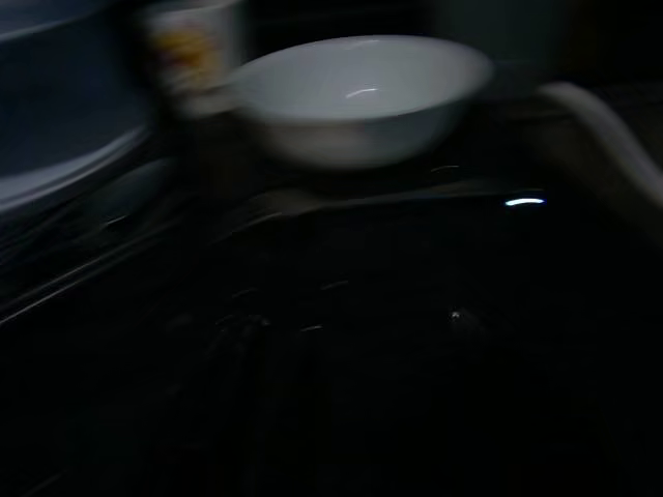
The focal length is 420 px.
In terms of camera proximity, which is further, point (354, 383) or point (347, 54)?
point (347, 54)

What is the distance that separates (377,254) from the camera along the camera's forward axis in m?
0.212

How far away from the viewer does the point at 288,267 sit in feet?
0.702

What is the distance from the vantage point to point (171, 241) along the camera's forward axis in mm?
239

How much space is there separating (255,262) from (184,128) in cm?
20.3

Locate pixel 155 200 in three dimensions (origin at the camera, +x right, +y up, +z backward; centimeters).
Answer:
(-11.9, 3.1, -27.6)

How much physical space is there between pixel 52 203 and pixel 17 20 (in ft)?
0.352

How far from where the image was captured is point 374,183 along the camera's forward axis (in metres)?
0.262

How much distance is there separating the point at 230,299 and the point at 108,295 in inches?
2.54

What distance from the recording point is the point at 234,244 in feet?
0.763

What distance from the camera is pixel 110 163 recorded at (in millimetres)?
306

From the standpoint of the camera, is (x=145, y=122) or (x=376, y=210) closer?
(x=376, y=210)

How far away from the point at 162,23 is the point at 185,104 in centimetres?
6.5

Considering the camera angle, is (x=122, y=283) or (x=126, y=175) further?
(x=126, y=175)

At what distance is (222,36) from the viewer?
0.341 m

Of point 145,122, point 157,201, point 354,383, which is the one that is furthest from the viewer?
point 145,122

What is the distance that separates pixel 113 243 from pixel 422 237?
0.176 metres

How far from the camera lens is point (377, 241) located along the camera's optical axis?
22.0 cm

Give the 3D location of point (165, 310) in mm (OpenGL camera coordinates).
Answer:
(-82, -30, -199)

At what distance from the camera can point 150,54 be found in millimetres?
350

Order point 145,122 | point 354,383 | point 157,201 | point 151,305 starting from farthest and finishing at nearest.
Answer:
point 145,122, point 157,201, point 151,305, point 354,383

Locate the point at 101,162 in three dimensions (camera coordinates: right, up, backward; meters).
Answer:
(-0.172, 0.063, -0.305)

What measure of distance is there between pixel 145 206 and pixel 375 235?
6.01 inches
